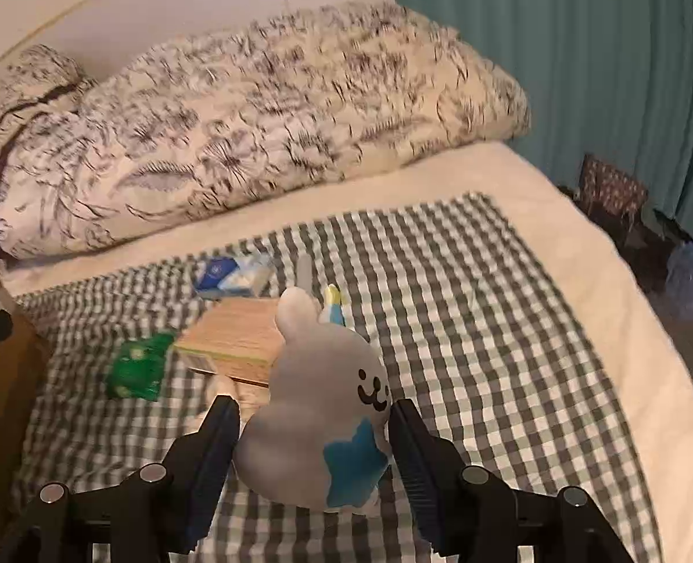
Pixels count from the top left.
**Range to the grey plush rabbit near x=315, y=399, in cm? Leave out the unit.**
9.8

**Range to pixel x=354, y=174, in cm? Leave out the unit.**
51.4

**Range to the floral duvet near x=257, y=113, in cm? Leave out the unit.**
47.1

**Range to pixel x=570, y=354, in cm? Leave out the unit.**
24.8

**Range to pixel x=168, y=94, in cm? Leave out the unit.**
50.0

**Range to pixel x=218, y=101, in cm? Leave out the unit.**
48.1

